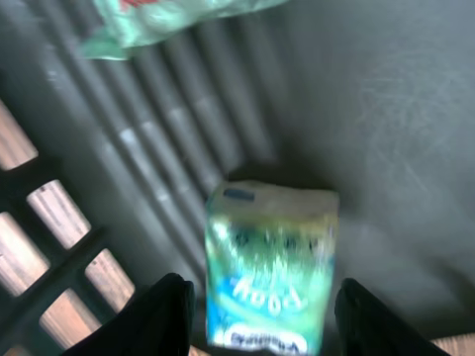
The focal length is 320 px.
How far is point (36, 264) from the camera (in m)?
0.11
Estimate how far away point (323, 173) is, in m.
0.13
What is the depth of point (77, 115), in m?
0.13
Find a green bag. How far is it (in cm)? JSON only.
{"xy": [142, 21], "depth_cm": 8.8}
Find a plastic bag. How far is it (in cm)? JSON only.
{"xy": [272, 222], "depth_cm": 11.4}
